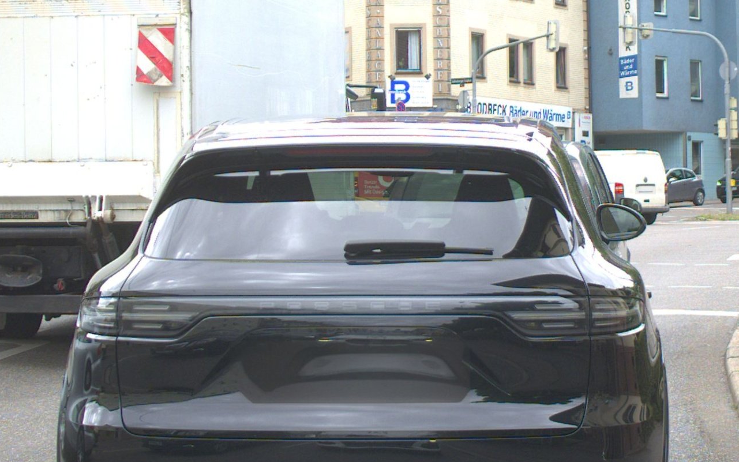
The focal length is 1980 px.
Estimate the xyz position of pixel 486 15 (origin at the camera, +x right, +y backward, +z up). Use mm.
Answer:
(4155, -70346, 7639)

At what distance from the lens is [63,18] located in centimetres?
1347

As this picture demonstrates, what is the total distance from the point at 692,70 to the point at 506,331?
7465 cm

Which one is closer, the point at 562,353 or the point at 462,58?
the point at 562,353

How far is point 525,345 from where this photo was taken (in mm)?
5854

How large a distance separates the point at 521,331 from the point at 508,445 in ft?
1.10

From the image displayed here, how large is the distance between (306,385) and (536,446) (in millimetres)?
706

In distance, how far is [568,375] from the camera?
19.1 ft

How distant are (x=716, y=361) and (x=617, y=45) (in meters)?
65.0

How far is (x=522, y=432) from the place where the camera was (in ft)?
18.9

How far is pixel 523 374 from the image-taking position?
19.0 feet

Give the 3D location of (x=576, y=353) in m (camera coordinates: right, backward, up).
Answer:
(0.61, -5.82, -0.36)

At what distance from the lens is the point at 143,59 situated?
13376 mm

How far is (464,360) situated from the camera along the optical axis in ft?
18.8

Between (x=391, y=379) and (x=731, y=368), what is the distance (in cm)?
823

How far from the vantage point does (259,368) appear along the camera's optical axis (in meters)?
5.89

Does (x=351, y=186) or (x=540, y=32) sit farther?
(x=540, y=32)

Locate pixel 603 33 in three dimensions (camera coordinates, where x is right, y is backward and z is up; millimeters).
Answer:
(9314, -78303, 7815)

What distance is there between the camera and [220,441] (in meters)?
5.88

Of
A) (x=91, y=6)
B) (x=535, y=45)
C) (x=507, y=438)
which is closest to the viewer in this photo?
(x=507, y=438)

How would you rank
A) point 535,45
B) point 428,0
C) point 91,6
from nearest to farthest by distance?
point 91,6 < point 428,0 < point 535,45

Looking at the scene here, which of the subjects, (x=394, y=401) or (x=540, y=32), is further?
(x=540, y=32)

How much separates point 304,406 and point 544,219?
0.94m
